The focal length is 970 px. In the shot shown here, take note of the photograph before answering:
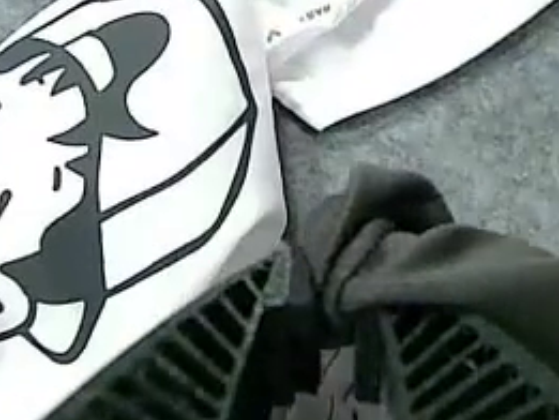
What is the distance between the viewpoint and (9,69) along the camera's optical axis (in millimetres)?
353

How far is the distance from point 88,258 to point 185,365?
0.699 ft

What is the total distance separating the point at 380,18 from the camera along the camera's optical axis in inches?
13.15

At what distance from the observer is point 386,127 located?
332mm

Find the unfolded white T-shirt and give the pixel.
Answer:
(138,106)

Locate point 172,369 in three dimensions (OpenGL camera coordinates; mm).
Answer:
(-11, -17, -106)

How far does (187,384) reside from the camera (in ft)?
0.344

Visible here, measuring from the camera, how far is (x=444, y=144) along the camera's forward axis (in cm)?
32.4

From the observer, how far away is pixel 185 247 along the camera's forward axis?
308mm

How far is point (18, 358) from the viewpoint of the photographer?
309 millimetres

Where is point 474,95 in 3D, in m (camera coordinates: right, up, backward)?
(0.067, 0.039, -0.328)

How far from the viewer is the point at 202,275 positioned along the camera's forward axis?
30.3 cm

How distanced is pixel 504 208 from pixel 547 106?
0.132ft
